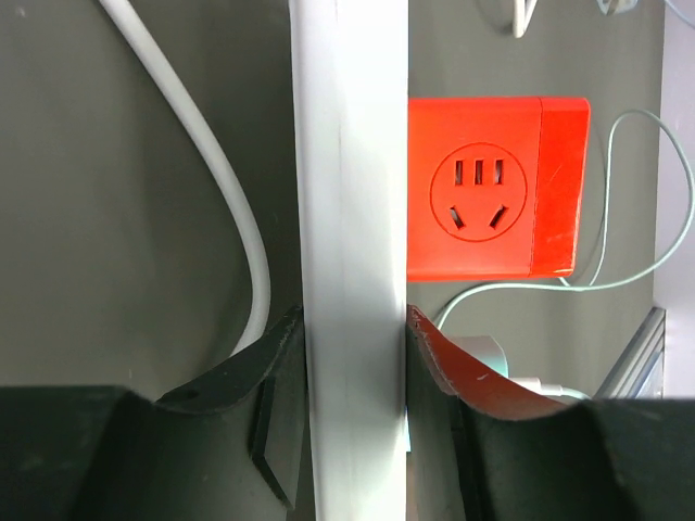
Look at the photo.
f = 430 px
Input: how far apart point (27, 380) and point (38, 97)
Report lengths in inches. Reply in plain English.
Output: It's about 3.3 inches.
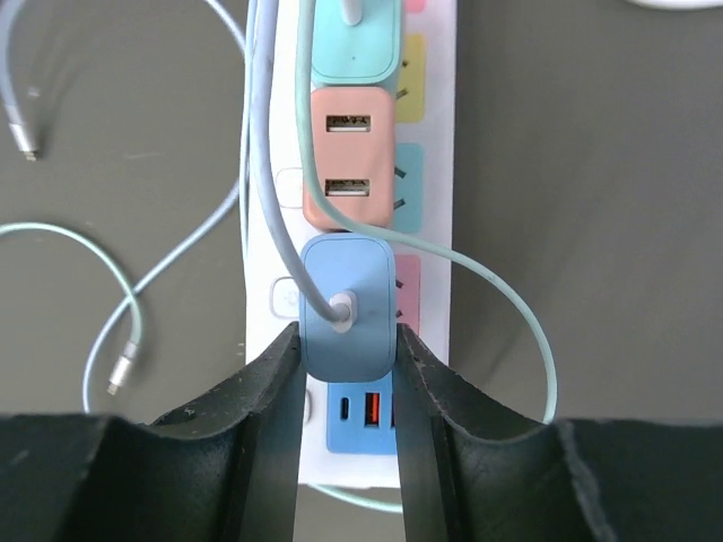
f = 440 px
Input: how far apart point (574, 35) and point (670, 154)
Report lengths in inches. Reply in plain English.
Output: It's about 2.6 inches.
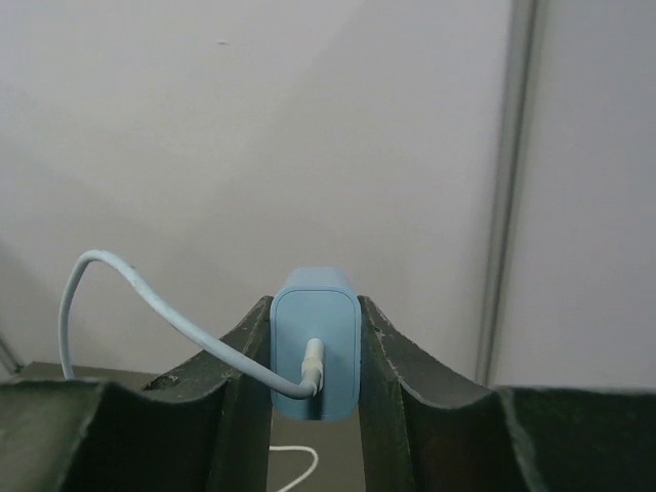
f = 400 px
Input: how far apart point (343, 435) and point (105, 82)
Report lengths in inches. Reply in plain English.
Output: It's about 29.5 inches.
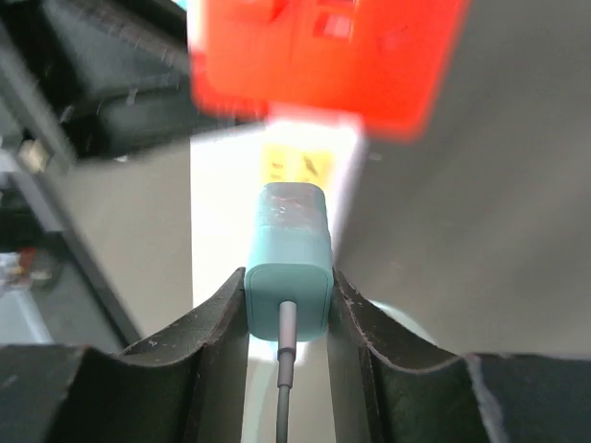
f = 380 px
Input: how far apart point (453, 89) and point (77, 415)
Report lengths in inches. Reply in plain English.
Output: It's about 10.4 inches.
